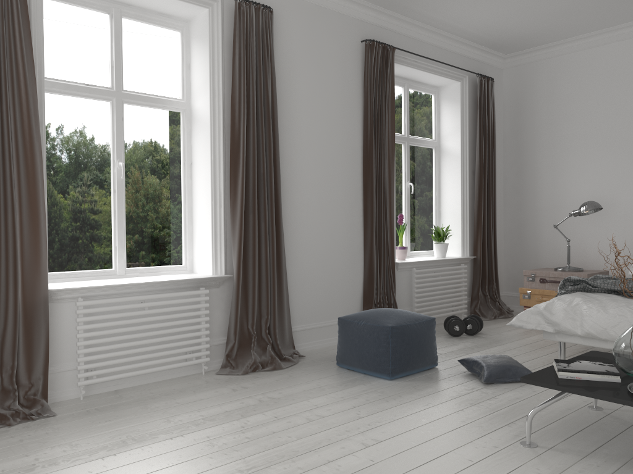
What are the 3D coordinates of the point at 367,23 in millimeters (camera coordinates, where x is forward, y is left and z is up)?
(5011, -466, 1952)

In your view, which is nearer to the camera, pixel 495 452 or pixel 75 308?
pixel 495 452

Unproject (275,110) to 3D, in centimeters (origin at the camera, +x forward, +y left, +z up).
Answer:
(418, 31, 96)

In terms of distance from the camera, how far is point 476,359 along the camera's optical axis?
3.69 metres

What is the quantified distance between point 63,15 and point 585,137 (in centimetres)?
509

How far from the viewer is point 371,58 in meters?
4.92

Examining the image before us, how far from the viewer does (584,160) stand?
5.88m

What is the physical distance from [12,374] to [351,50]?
12.0 feet

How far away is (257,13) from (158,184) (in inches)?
58.1

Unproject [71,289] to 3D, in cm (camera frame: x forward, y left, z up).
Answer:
(325, 145, -31)

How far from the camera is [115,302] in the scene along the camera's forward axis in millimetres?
3391

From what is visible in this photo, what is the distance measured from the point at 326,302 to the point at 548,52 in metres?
3.90

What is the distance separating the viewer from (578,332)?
3.63m

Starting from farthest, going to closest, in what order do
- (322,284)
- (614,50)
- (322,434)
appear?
(614,50)
(322,284)
(322,434)

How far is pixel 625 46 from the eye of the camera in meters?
5.55

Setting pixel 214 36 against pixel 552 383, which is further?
pixel 214 36

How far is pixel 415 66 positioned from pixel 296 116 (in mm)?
1728

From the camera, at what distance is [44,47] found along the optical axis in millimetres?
3535

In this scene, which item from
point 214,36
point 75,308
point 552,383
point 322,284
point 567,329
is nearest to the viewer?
point 552,383

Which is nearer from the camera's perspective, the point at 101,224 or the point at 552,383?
the point at 552,383

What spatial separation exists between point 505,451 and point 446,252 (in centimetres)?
360

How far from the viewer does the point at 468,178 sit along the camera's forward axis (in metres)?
6.08

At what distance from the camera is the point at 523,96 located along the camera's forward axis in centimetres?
638
